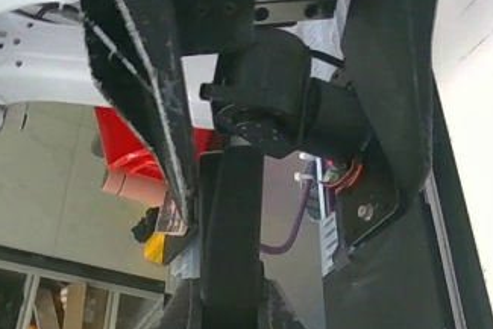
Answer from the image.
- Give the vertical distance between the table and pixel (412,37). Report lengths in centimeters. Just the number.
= 18.0
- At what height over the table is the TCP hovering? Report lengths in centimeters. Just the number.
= 21.5
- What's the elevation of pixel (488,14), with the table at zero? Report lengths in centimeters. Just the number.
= 0.0
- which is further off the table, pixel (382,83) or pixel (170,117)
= pixel (170,117)
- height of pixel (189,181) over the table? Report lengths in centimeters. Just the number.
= 22.9
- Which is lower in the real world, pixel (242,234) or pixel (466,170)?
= pixel (466,170)
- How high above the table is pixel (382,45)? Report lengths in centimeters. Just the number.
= 18.0
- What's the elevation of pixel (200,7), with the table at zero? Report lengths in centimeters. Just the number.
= 22.9
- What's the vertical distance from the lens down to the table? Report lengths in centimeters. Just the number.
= 27.3
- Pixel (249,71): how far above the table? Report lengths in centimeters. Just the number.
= 13.3
